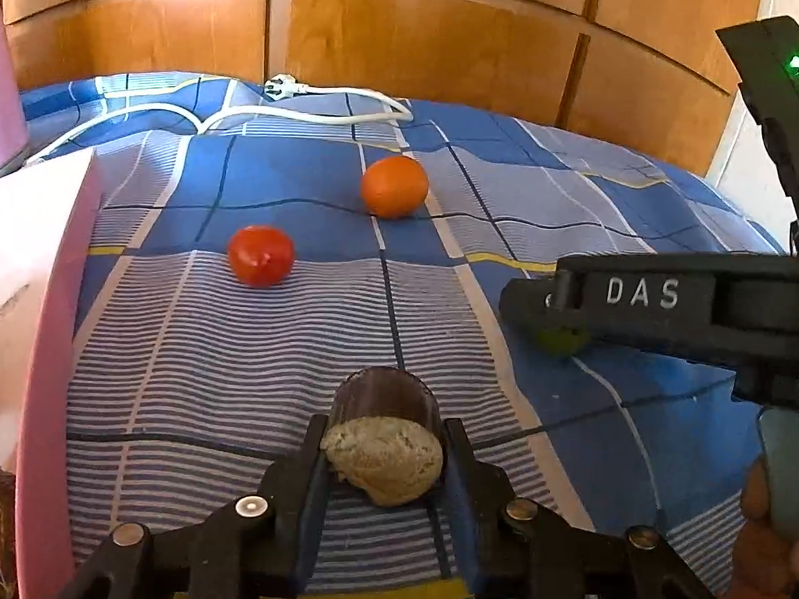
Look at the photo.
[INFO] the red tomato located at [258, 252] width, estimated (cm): 2.9
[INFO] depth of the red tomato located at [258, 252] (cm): 16.5
